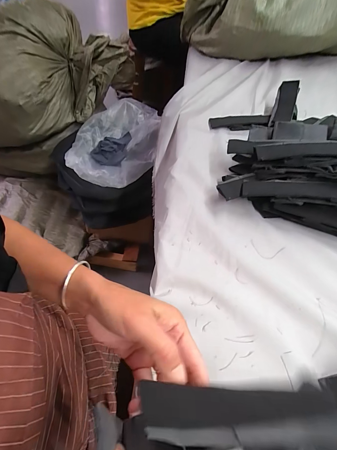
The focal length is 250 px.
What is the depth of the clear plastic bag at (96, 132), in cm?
93.2
